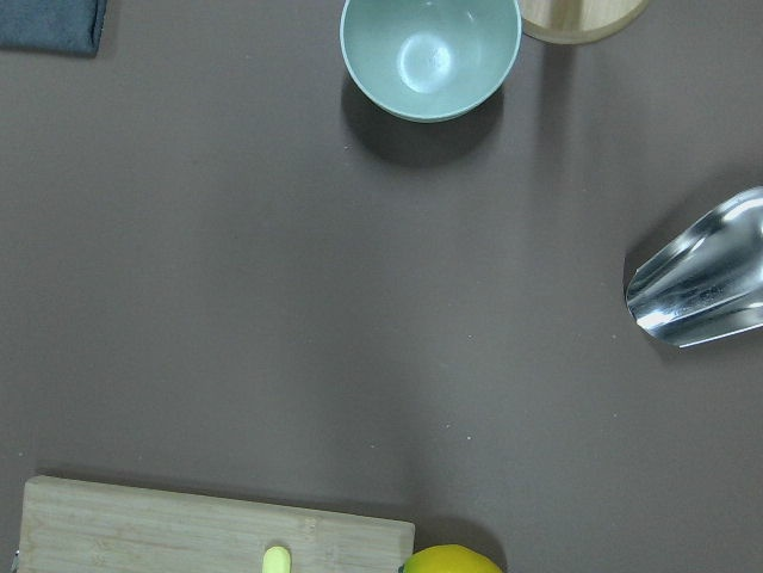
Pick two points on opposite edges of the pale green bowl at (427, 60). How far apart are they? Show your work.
Actual size ≈ 12.6 cm
Opposite edges: (345, 60), (514, 60)
Size in pixels = 514 - 345 = 169 px
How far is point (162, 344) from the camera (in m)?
0.473
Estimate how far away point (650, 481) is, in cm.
43.7
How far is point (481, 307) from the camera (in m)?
0.453
